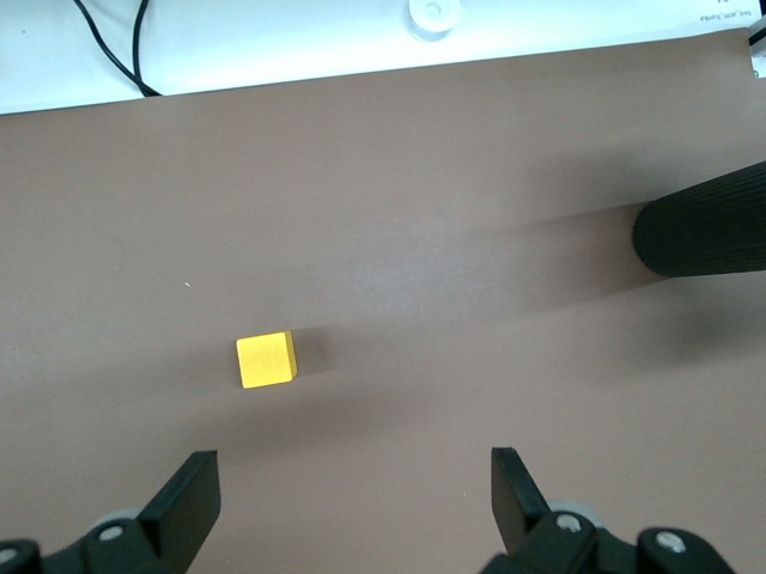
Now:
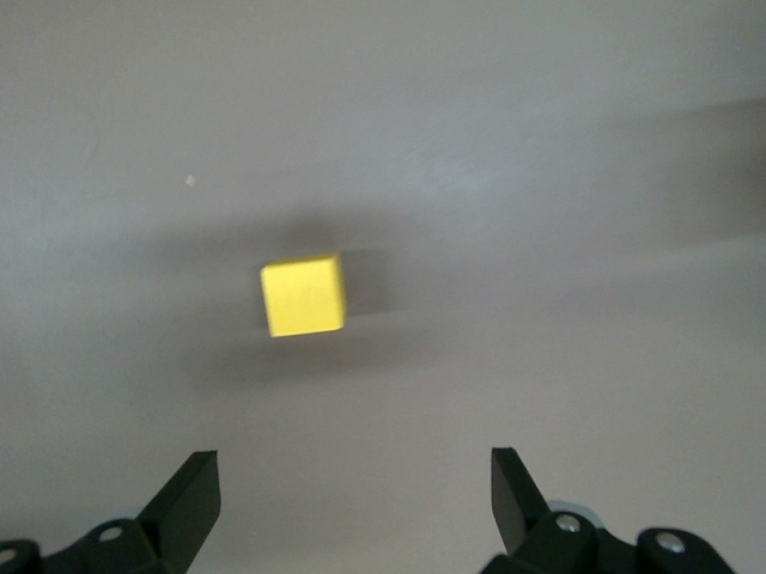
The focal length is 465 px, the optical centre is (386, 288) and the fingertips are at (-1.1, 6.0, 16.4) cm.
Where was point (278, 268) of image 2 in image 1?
[247, 340]
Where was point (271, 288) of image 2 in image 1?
[241, 354]
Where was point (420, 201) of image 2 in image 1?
[347, 292]
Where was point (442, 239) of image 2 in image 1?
[364, 317]
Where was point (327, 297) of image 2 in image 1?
[282, 357]
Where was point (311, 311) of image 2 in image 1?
[271, 368]
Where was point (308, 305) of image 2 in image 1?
[269, 364]
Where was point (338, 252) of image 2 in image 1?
[290, 330]
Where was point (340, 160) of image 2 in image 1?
[291, 267]
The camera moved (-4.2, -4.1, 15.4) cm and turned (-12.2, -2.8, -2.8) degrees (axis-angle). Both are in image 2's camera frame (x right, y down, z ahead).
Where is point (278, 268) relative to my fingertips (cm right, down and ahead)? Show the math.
Match in image 1: (247, 340)
Lens distortion: small
Corrected for the turn = (247, 340) rotated by (12.2, 2.8, 2.8) degrees = (272, 234)
Shift in y = 234 - 268 = -34 px
Pixels from centre = 234 - 288 = -54 px
Depth = (focal length * move down - pixels from centre * move ahead) / shift = (465 * (-4.1) - (-54) * 15.4) / (-34) = (-1906.5 - (-831.6)) / (-34) = -1074.9 / (-34) = 31.6 cm
Right of the camera = (x - centre x) * depth / focal length = (278 - 386) * 31.6 / 465 = -7.3 cm
Down from the camera = (y - centre y) * depth / focal length = (268 - 288) * 31.6 / 465 = -1.4 cm
From the fingertips = (right, down, depth) - fingertips = (-7.3, -1.4, 31.6) - (-1.1, 6.0, 16.4) = (-6.2, -7.4, 15.2) cm
If I closed now, would that point be between the fingertips? no
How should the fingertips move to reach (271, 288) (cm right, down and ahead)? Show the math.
Match in image 1: (241, 354)
Lens distortion: small
Corrected for the turn = (241, 354) rotated by (12.2, 2.8, 2.8) degrees = (266, 248)
Shift in y = 248 - 288 = -40 px
Pixels from centre = 248 - 288 = -40 px
Depth = (focal length * move down - pixels from centre * move ahead) / shift = (465 * (-4.1) - (-40) * 15.4) / (-40) = (-1906.5 - (-616)) / (-40) = -1290.5 / (-40) = 32.3 cm
Right of the camera = (x - centre x) * depth / focal length = (271 - 386) * 32.3 / 465 = -8.0 cm
Down from the camera = (y - centre y) * depth / focal length = (288 - 288) * 32.3 / 465 = 0.0 cm
From the fingertips = (right, down, depth) - fingertips = (-8.0, 0.0, 32.3) - (-1.1, 6.0, 16.4) = (-6.9, -6.0, 15.9) cm
If I closed now, would that point be between the fingertips? no
